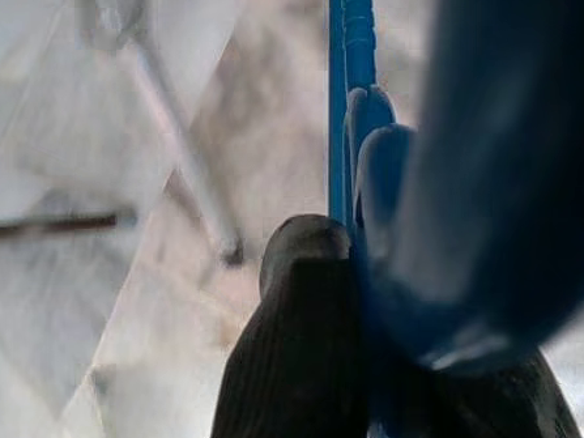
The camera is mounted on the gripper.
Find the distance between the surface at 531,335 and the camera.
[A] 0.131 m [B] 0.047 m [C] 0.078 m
C
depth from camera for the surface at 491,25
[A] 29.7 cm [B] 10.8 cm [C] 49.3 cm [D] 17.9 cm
B
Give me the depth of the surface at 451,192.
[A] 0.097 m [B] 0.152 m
A
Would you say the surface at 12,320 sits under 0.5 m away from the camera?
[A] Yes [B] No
B
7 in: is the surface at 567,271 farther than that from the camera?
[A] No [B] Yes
A
